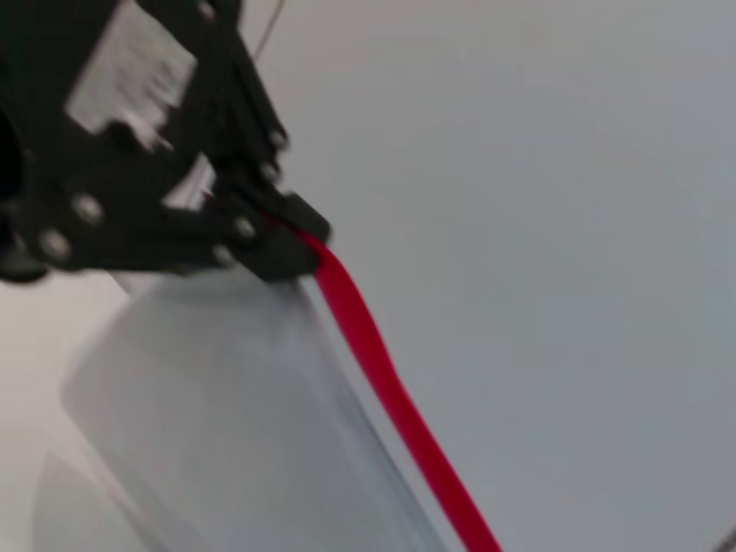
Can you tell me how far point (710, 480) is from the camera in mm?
310

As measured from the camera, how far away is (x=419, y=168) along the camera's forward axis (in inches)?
15.35

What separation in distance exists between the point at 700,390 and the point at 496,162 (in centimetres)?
14.7

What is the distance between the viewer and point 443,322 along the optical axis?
1.232ft

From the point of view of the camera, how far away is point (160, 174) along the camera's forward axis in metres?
0.11

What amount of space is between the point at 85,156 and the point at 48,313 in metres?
0.33

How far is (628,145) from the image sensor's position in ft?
1.08

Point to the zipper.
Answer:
(391, 385)

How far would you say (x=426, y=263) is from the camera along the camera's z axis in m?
0.38

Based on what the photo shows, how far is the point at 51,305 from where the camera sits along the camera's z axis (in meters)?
0.40

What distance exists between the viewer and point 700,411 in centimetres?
31.1

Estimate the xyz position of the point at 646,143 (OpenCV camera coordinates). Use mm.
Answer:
(126, -62, 325)

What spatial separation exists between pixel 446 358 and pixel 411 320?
0.099ft

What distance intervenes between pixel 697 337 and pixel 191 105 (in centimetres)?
26.9

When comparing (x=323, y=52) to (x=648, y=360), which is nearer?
(x=648, y=360)

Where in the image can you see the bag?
[220, 403]

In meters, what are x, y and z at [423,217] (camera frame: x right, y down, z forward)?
(0.027, -0.033, 0.386)
